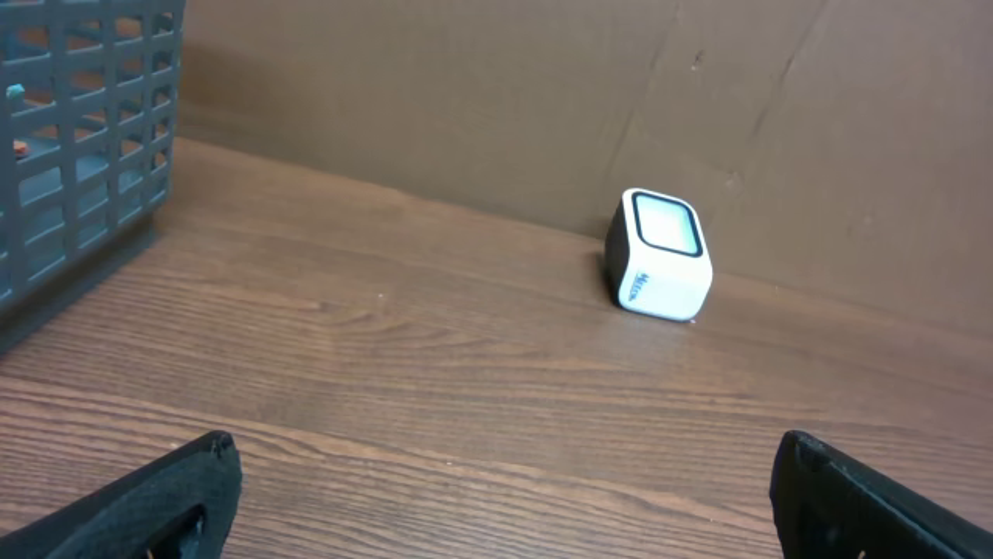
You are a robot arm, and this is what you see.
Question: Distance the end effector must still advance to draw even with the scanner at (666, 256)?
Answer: 38 cm

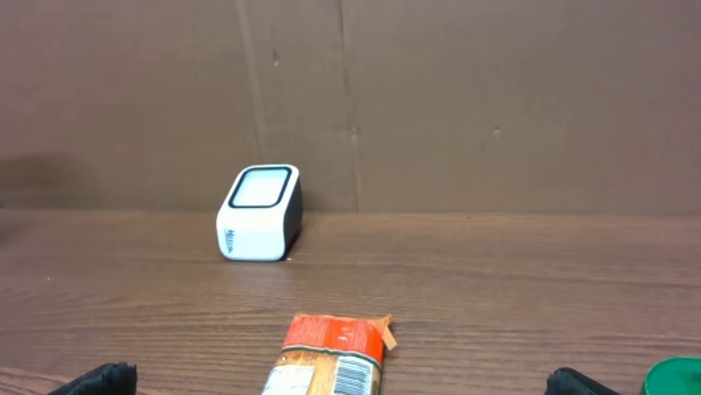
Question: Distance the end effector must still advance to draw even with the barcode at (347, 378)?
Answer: 17 cm

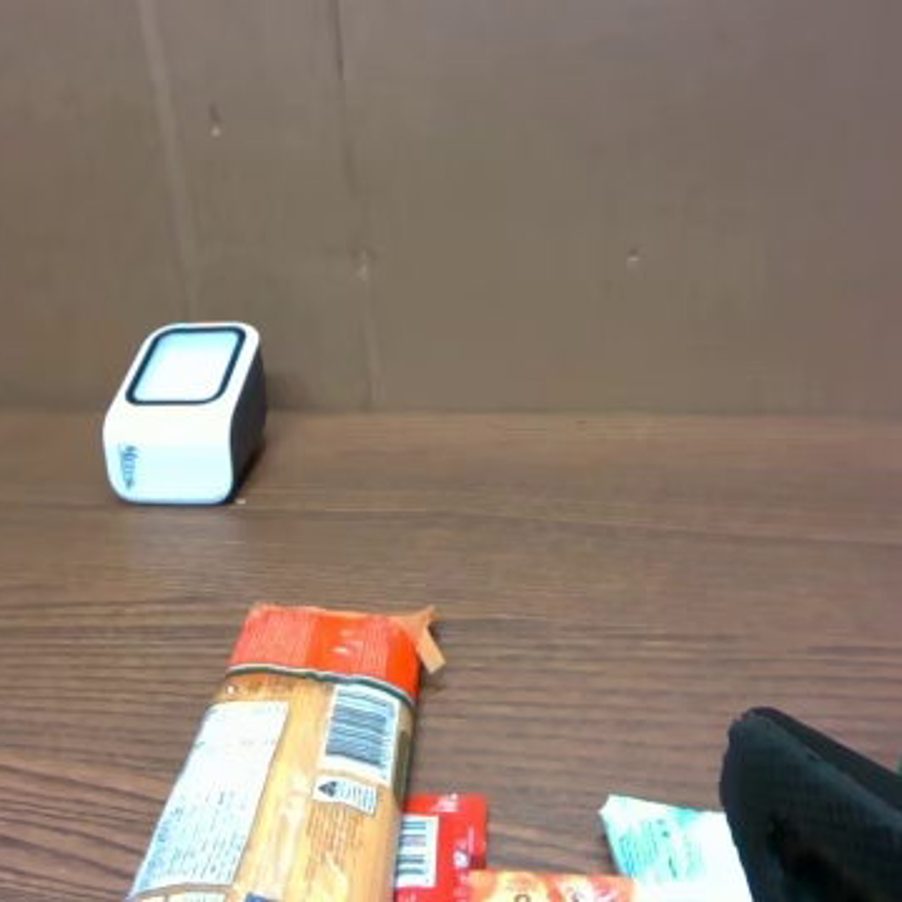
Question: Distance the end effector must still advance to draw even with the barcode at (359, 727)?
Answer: 17 cm

